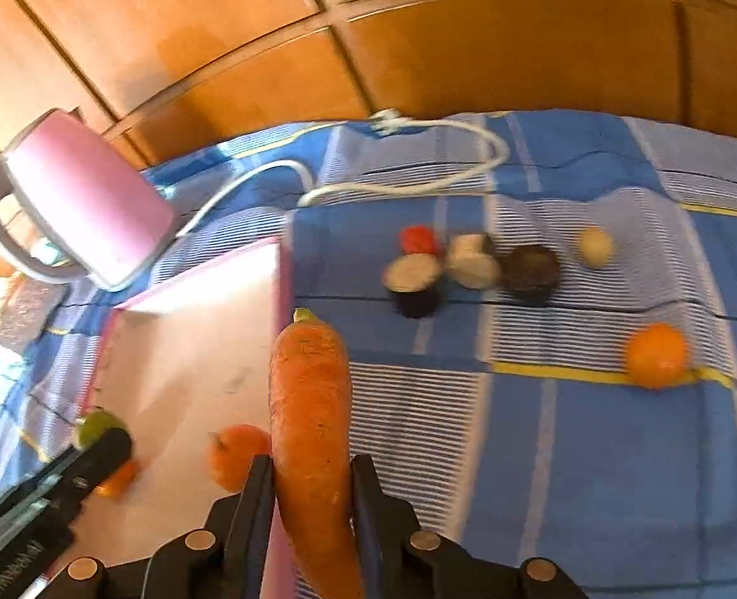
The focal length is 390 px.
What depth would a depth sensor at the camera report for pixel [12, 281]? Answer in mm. 443 millimetres
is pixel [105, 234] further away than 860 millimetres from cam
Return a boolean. False
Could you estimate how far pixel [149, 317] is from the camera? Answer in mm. 332 millimetres
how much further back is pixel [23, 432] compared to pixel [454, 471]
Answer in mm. 132 millimetres
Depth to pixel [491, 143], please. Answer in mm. 342 millimetres
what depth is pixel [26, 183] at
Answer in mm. 291 millimetres
